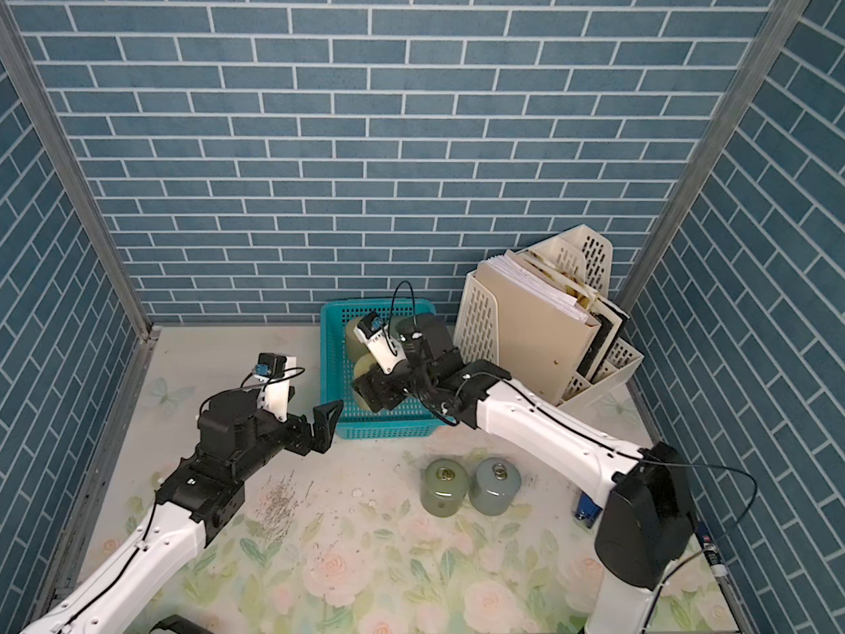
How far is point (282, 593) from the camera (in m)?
0.837
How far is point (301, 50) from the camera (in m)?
0.803
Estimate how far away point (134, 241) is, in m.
1.082
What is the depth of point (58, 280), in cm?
92.9
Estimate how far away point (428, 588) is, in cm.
83.9
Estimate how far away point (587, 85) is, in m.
0.848
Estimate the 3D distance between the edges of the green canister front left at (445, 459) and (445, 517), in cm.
11.3
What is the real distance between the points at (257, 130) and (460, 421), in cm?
65.4
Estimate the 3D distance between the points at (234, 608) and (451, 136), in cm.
91.6
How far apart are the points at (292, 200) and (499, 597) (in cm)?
84.4
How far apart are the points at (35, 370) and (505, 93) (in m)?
0.953
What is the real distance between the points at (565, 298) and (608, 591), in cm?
47.4
